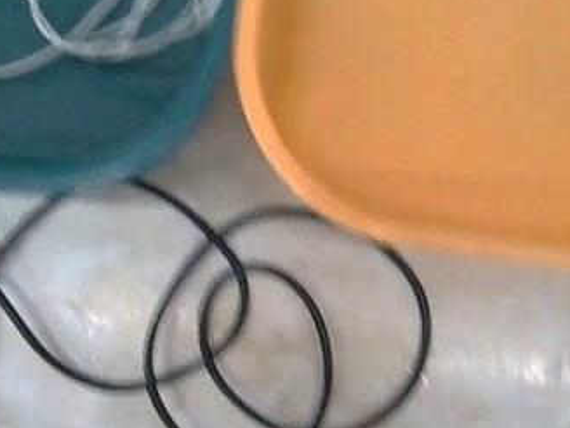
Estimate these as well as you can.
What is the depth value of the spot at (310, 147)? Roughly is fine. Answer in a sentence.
The photo places the spot at (310, 147) at a depth of 23 cm.
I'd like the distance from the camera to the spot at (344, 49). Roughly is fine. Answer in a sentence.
In camera coordinates, the spot at (344, 49) has a depth of 24 cm.
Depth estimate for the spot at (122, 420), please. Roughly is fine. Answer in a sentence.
The distance from the camera to the spot at (122, 420) comes out to 23 cm.
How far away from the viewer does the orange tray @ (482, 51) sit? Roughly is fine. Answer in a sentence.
Looking through the camera, the orange tray @ (482, 51) is about 24 cm away.
